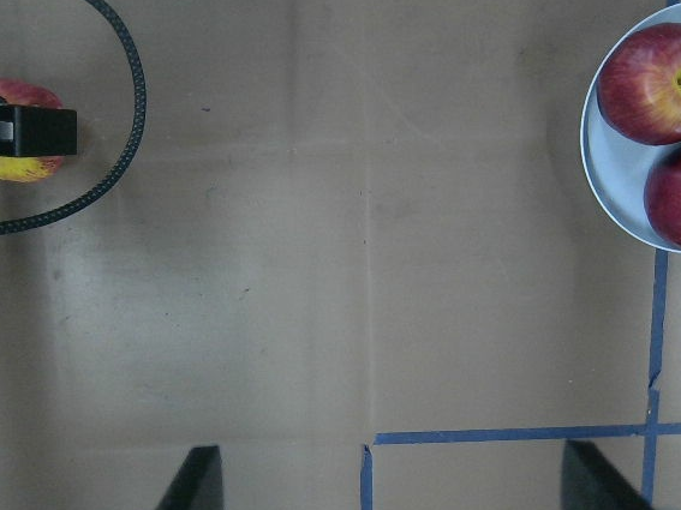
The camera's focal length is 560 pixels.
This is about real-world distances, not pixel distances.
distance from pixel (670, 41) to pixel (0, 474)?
About 59.0 centimeters, straight-line.
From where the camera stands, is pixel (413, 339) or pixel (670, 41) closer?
That would be pixel (670, 41).
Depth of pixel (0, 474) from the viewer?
45.7 centimeters, roughly.
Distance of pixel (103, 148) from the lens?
It's roughly 42.3 centimeters from the lens.
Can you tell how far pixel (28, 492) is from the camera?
Estimated at 46.0 centimeters.
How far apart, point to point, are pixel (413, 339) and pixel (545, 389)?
I'd say 11.6 centimeters.
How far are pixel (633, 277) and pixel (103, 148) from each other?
I'd say 42.1 centimeters.
